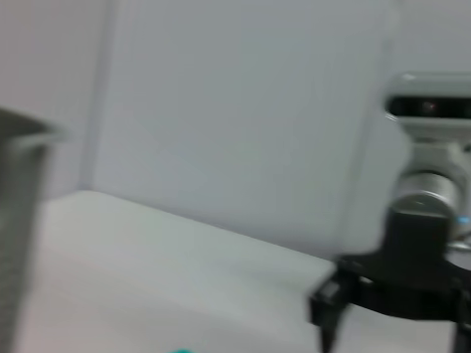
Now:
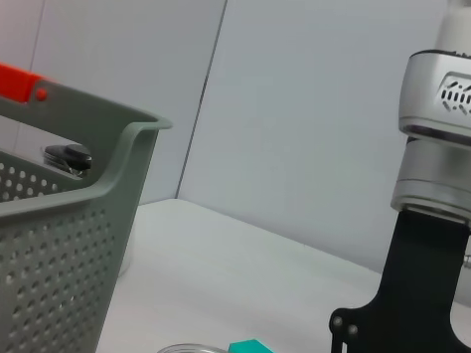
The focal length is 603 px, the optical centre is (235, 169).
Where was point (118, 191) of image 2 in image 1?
[8, 220]
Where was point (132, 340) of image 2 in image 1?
out of view
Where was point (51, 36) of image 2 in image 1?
out of view
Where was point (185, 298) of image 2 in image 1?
[105, 305]
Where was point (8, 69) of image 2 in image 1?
out of view
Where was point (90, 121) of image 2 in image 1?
out of view
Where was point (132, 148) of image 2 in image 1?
[18, 169]
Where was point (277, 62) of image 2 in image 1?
[177, 36]
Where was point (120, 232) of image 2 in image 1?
[17, 263]
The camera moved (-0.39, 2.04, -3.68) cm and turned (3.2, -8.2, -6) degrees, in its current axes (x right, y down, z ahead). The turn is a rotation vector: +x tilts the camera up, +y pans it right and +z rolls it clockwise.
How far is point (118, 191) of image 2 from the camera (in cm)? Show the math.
Same point in image 1: (8, 220)
Lens distortion: small
With the camera's turn undone = (8, 220) rotated by (-3.2, 8.2, 6) degrees = (96, 232)
Parallax in y = 232 − 191 = 41 px
Pixels from centre = 232 − 169 = 63 px
Depth = (focal length × move down − pixels from centre × move ahead) / parallax = (603 × 2.04 − 63 × (-3.68)) / 41 = (1230.12 − (-231.84)) / 41 = 1461.96 / 41 = 35.7 cm
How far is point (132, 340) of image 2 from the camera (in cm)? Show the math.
Same point in image 1: out of view, so can't triangulate
Depth ≈ 50.6 cm
